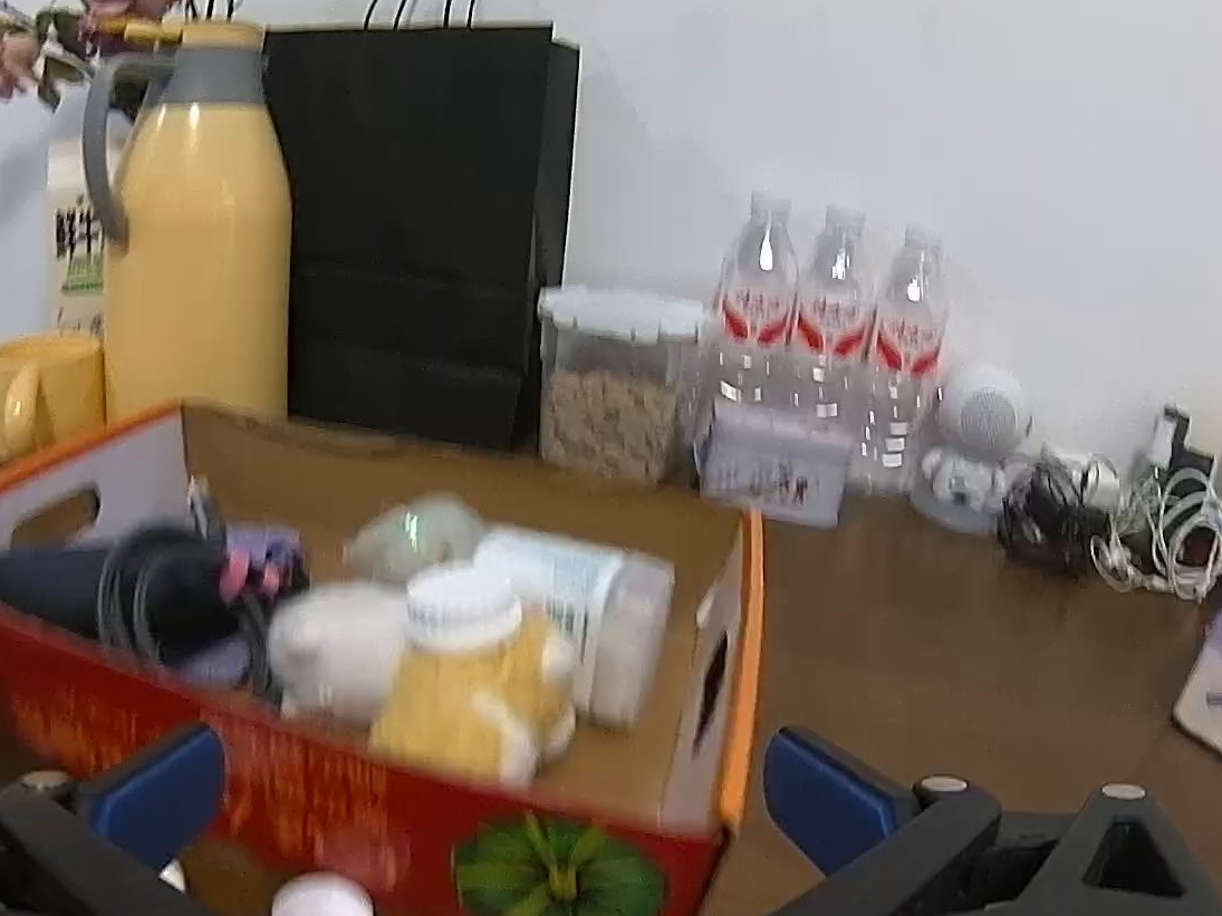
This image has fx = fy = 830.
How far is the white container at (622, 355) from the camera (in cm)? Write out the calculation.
Real span ~ 10.1 cm
Edges: (543, 371), (683, 392)
Span in the image = sqrt((683 - 543)**2 + (392 - 371)**2) = 142 px
Depth = focal length * real span / span in the image = 830 * 10.1 / 142 = 59.0 cm
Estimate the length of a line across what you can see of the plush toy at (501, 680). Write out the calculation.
Real span ~ 5.9 cm
Edges: (403, 654), (569, 698)
Span in the image = sqrt((569 - 403)**2 + (698 - 654)**2) = 172 px
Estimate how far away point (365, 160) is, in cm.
58.4
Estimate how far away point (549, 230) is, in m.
0.590
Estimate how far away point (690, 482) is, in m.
0.607
